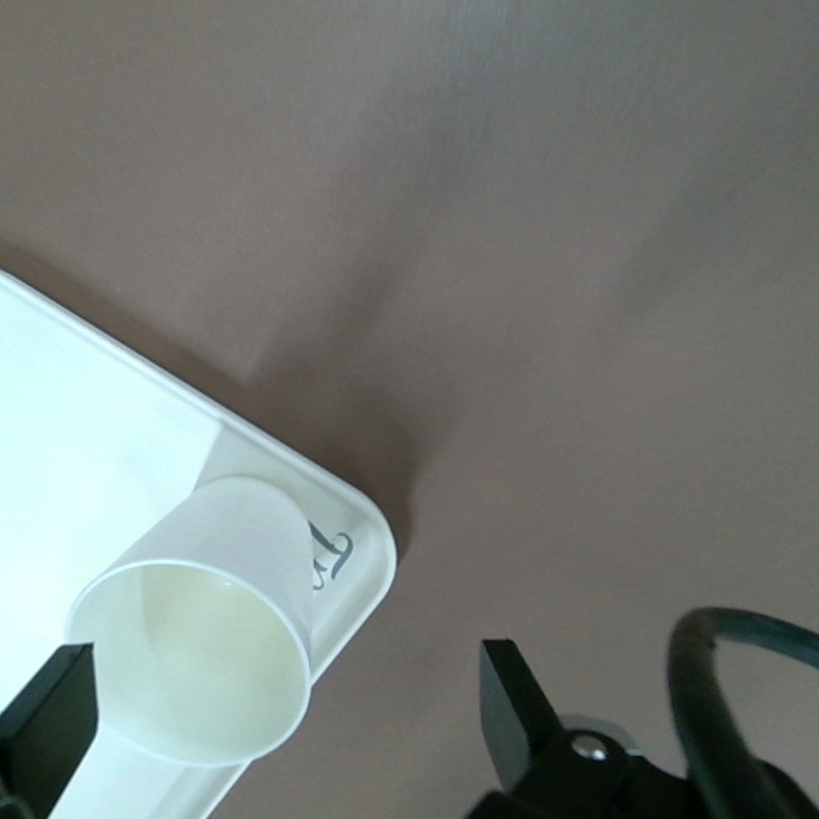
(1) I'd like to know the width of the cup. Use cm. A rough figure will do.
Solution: Approximately 7 cm
